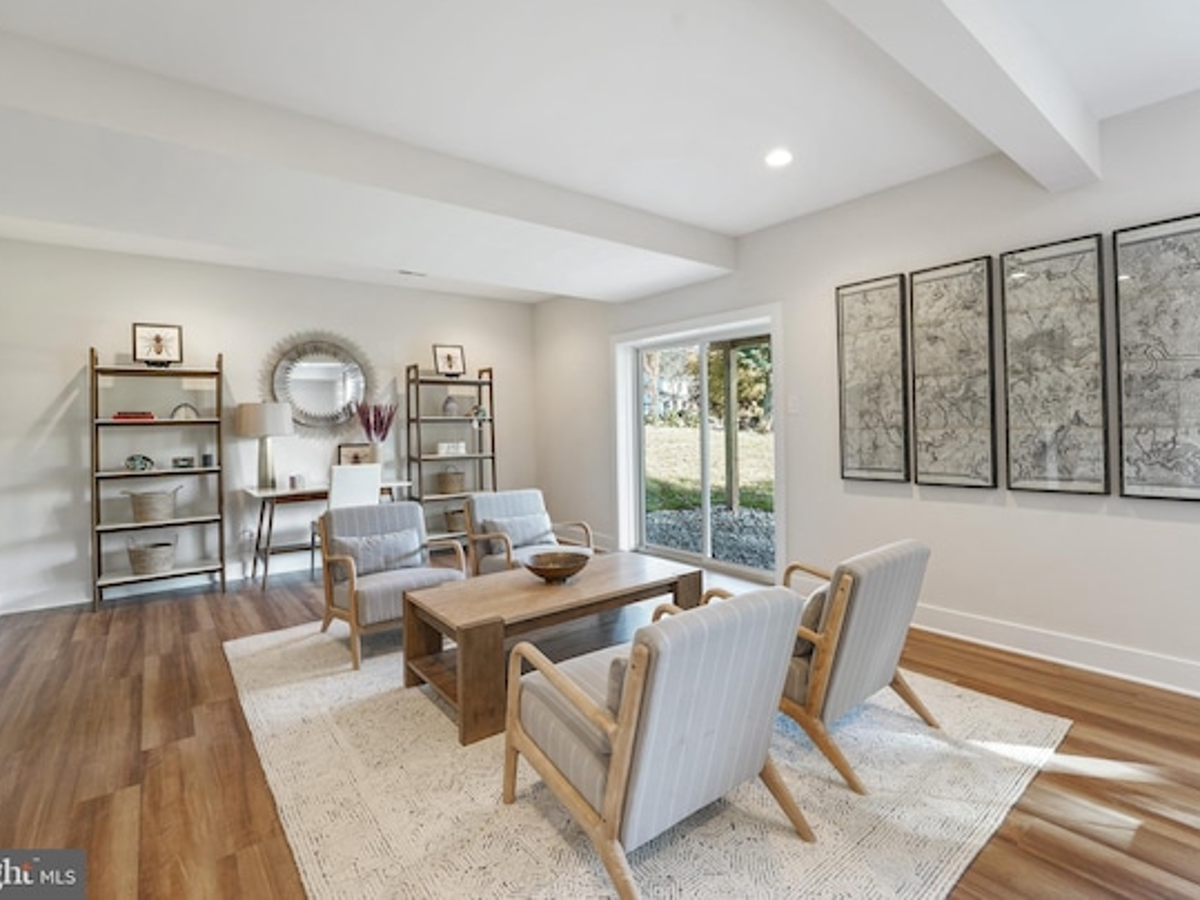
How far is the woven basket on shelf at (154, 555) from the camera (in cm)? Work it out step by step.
Edges: (127, 555), (176, 555)
Physical size ≈ 36.3 cm
Size in the image = 176 - 127 = 49 px
Focal length ≈ 590 px
Depth = focal length * physical size / size in the image = 590 * 36.3 / 49 = 437.1 cm
